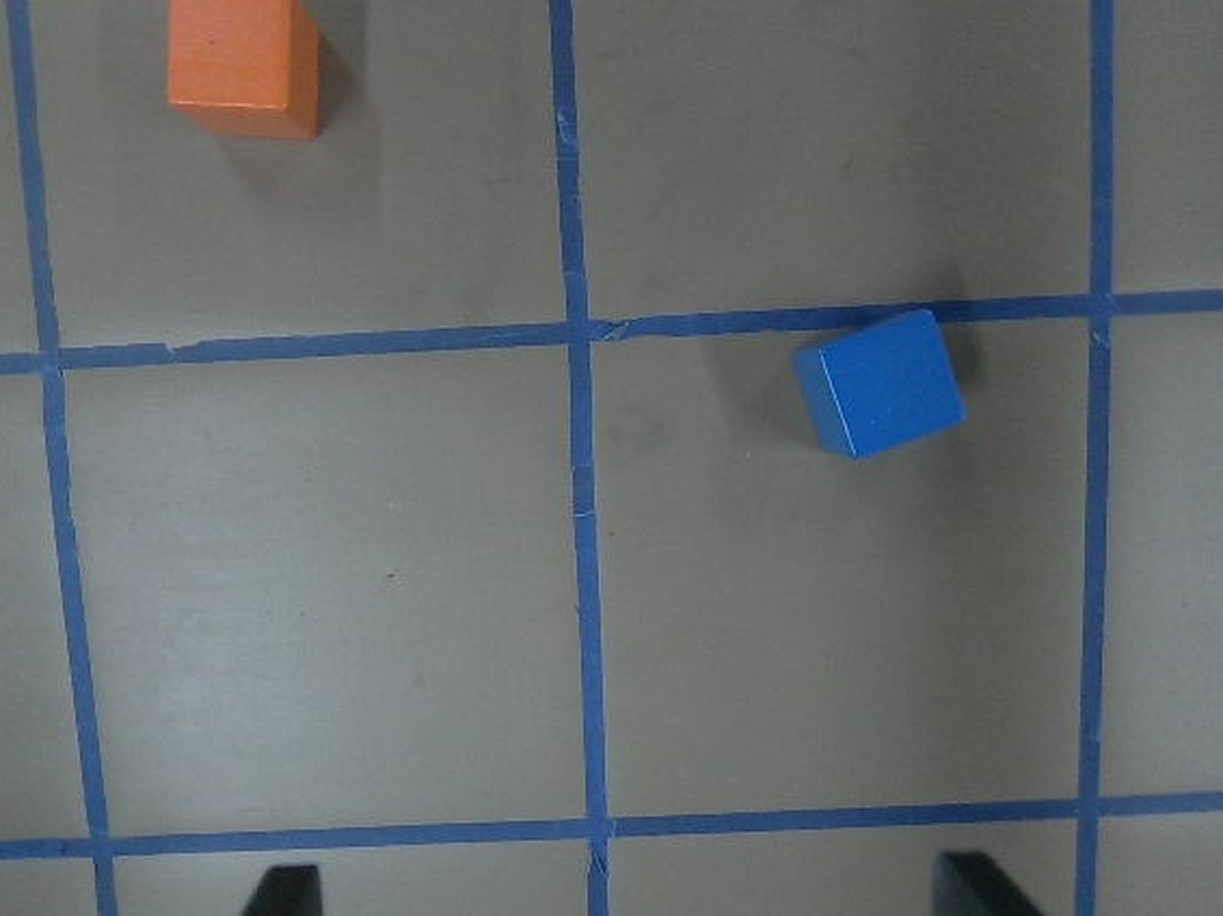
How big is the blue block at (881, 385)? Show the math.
True size: about 6.1 cm
Edges: (811, 411), (950, 362)
Size in the image = sqrt((950 - 811)^2 + (411 - 362)^2) = 147 px
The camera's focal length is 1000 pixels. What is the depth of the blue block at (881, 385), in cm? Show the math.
Depth = focal length * true size / size in the image = 1000 * 6.1 / 147 = 41.5 cm
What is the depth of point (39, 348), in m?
0.463
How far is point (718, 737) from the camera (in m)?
0.482
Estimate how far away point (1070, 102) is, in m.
0.443
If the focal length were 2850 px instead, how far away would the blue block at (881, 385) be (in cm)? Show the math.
Depth = focal length * true size / size in the image = 2850 * 6.1 / 147 = 118.3 cm
